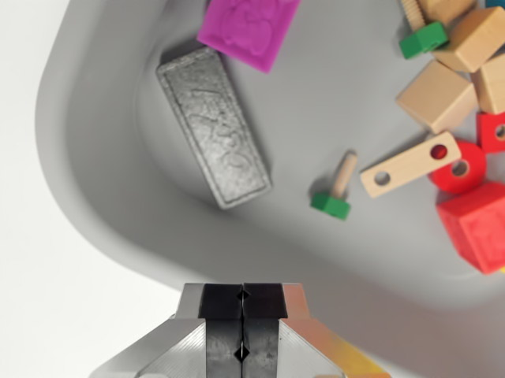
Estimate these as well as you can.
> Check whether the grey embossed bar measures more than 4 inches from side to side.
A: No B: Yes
A
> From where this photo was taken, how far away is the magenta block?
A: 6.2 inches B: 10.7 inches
B
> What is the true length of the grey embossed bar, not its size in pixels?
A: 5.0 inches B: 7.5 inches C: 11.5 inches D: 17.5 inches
A
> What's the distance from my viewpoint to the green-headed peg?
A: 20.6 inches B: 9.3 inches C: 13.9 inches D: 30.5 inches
C
